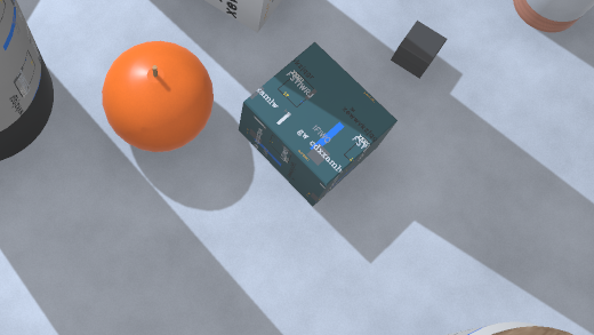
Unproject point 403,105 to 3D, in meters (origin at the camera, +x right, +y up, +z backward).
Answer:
(0.069, 0.041, -0.468)

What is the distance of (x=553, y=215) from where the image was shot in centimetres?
45.9

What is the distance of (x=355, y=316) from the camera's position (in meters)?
0.423

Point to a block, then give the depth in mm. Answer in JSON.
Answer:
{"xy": [418, 49], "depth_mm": 456}

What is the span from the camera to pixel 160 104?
38.3 centimetres

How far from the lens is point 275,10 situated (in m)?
0.477

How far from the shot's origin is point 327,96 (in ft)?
1.342

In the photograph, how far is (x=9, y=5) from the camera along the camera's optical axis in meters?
0.326

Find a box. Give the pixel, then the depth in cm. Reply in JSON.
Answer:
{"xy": [314, 122], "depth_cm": 40.3}

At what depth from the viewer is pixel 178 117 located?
389 millimetres

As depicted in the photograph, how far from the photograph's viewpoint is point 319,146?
399 millimetres
